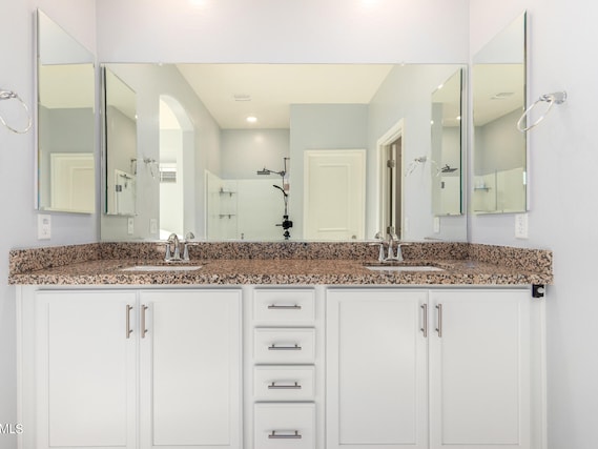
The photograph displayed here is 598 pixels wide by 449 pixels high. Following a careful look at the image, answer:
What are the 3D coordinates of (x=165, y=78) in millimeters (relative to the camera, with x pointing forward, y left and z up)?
(2082, 740, 809)

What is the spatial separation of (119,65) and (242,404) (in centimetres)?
185

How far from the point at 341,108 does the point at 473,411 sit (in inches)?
61.6

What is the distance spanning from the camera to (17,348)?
57.6 inches

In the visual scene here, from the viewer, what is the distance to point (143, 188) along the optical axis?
2109 mm

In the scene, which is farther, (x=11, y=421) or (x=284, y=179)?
(x=284, y=179)

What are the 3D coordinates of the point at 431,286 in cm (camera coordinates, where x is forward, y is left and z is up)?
(152, -52, -24)

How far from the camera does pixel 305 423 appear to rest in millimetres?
1503

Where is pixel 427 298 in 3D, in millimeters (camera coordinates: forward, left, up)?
(1522, -504, -290)

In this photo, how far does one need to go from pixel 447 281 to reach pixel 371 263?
1.68ft

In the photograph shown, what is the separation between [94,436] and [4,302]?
63 cm

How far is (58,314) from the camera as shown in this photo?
4.77 ft

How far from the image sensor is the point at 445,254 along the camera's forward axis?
2.14m

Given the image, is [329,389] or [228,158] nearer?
[329,389]

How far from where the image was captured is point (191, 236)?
2.08m

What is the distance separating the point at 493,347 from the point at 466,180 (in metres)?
0.97

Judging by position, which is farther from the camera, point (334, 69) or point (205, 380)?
point (334, 69)

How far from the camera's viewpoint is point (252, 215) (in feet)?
6.88

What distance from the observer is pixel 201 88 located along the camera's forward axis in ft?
6.86

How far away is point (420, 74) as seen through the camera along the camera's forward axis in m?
2.13

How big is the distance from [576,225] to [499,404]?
0.75 metres
